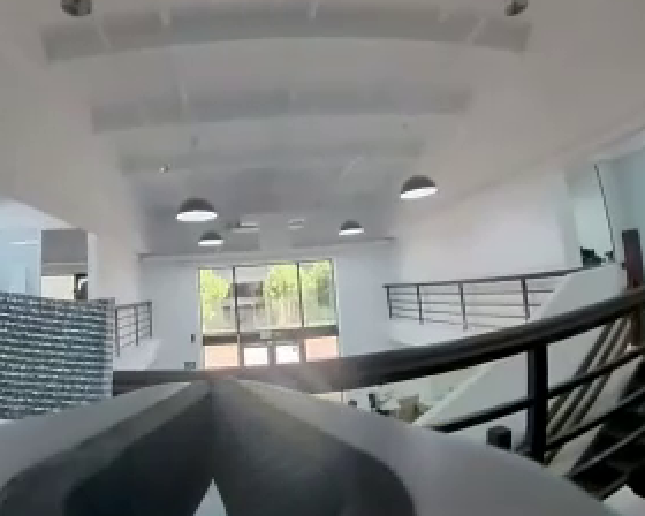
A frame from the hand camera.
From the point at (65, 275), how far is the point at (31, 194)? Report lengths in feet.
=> 6.7 ft
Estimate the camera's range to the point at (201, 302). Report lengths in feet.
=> 21.9 ft
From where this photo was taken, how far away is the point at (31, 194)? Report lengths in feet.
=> 9.0 ft
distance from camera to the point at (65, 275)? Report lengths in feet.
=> 14.2 ft
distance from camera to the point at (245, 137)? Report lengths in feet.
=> 15.4 ft
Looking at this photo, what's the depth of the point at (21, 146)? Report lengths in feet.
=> 8.0 ft
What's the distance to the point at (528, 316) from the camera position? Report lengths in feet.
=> 15.2 ft
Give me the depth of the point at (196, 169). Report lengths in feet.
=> 16.6 ft
